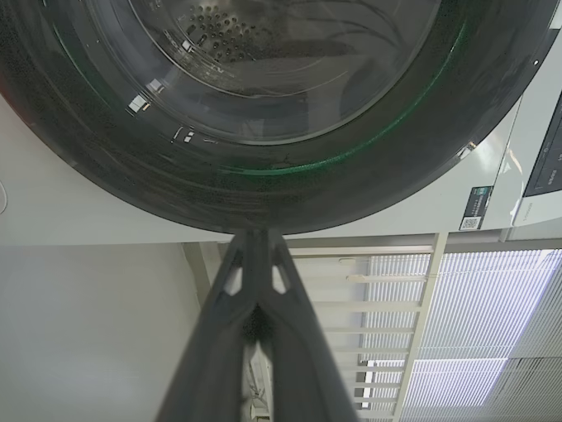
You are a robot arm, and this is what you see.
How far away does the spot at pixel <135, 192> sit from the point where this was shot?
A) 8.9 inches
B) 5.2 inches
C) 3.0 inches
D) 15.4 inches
D
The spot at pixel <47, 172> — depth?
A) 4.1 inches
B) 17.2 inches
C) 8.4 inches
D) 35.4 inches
B
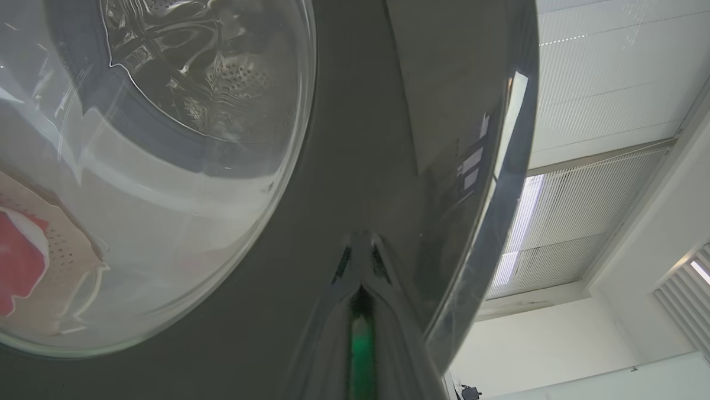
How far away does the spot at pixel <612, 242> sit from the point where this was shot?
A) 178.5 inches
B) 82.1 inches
B
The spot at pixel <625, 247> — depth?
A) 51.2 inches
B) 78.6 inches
B
